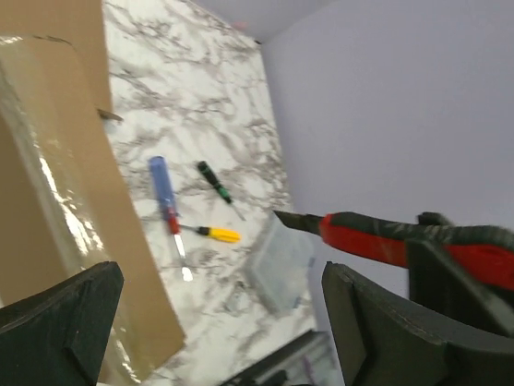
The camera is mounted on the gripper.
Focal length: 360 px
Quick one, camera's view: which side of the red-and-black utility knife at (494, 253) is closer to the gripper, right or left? left
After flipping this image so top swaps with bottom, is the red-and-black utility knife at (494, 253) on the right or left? right
